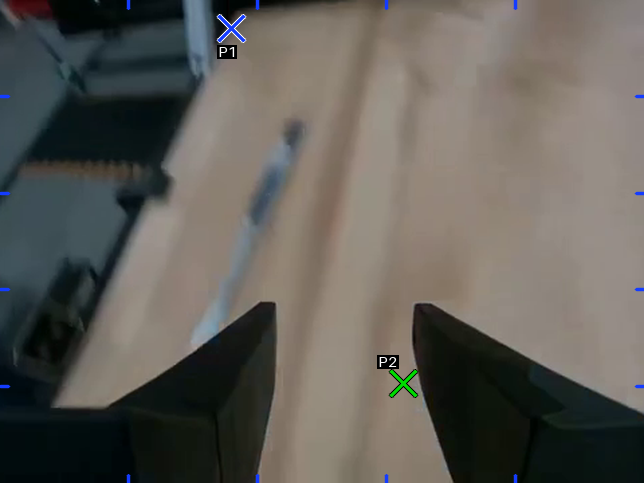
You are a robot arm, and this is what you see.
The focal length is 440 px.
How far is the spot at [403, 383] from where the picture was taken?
Approximately 261 mm
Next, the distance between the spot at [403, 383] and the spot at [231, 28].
Approximately 437 mm
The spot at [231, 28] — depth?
Approximately 499 mm
